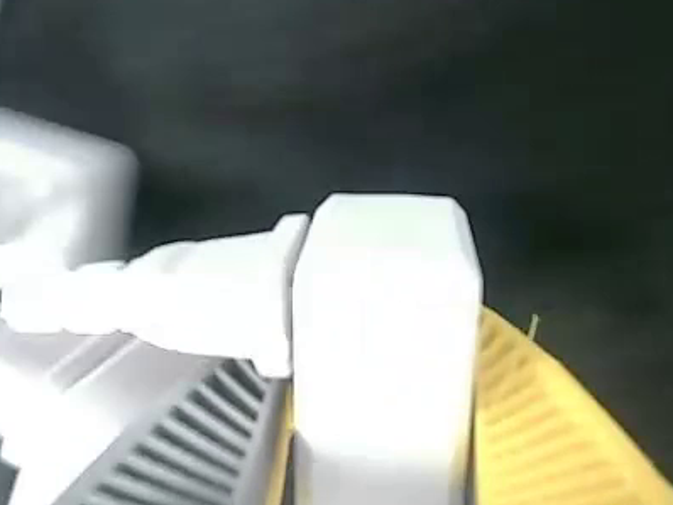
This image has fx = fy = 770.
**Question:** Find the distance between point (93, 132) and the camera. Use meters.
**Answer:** 0.138 metres

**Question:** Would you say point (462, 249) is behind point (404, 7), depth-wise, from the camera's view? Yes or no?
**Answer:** No

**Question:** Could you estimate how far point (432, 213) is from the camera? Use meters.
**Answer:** 0.109 metres

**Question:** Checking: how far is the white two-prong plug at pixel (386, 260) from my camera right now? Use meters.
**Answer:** 0.098 metres

